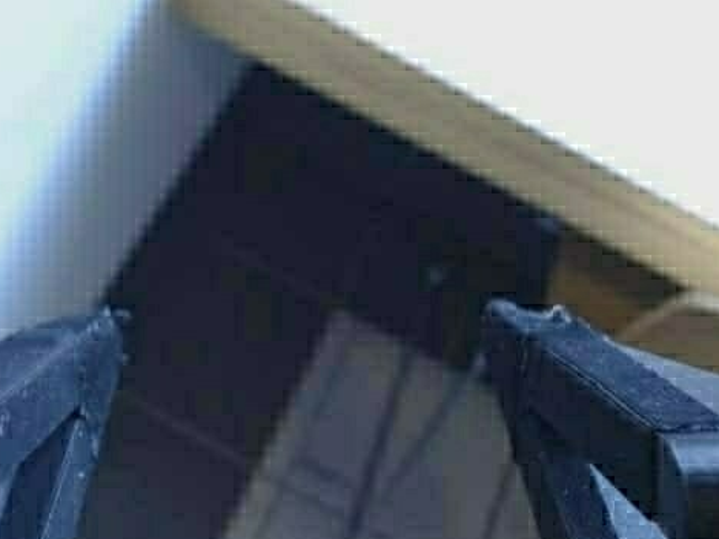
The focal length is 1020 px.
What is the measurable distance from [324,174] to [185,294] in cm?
29.1

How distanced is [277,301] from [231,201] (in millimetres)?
169

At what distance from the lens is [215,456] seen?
1296 mm

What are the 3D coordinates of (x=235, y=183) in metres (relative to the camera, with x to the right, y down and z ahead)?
(-0.181, -0.126, 1.492)

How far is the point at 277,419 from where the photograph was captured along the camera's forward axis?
4.387ft

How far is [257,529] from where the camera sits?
4.122ft

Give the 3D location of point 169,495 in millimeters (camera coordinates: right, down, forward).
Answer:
(-235, 281, 1253)

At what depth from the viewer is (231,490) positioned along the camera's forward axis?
4.187 ft

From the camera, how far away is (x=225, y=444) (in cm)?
130.7

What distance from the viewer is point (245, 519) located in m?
1.262

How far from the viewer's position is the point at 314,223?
1493 millimetres

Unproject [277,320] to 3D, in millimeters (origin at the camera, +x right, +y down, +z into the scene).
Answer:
(-114, 71, 1419)

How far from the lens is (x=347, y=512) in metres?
1.305

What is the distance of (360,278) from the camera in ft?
4.853
